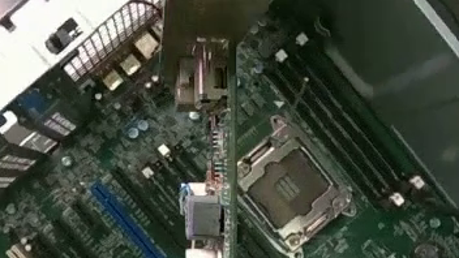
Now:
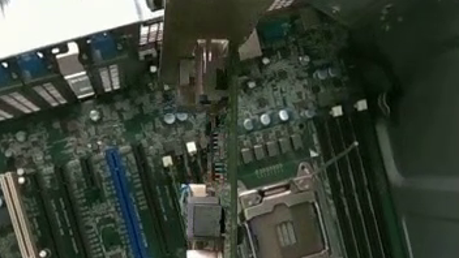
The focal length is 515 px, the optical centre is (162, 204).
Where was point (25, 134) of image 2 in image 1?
[14, 206]
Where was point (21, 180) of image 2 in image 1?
[28, 247]
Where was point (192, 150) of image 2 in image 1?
[166, 152]
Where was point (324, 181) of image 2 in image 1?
[300, 124]
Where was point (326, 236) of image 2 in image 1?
[326, 173]
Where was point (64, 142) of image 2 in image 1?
[51, 197]
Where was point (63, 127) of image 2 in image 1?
[43, 184]
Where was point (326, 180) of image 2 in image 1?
[302, 122]
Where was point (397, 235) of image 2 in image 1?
[392, 142]
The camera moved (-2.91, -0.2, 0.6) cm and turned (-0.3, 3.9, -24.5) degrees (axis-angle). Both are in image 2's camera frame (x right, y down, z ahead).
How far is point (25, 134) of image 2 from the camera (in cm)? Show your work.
Match in image 1: (14, 206)
Lens distortion: small
Without the rotation = (14, 206) rotated by (0.3, -3.9, 24.5) degrees = (-10, 133)
Parallax in x = -10 - 25 = -35 px
Pixels from centre = -10 - 162 = -172 px
Depth = (focal length × move right - pixels from centre × move ahead) / parallax = (515 × (-2.91) - (-172) × 0.6) / (-35) = (-1498.65 - (-103.2)) / (-35) = -1395.45 / (-35) = 39.9 cm
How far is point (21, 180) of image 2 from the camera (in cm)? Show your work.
Match in image 1: (28, 247)
Lens distortion: small
Without the rotation = (28, 247) rotated by (0.3, -3.9, 24.5) degrees = (-14, 177)
Parallax in x = -14 - 21 = -35 px
Pixels from centre = -14 - 162 = -176 px
Depth = (focal length × move right - pixels from centre × move ahead) / parallax = (515 × (-2.91) - (-176) × 0.6) / (-35) = (-1498.65 - (-105.6)) / (-35) = -1393.05 / (-35) = 39.8 cm
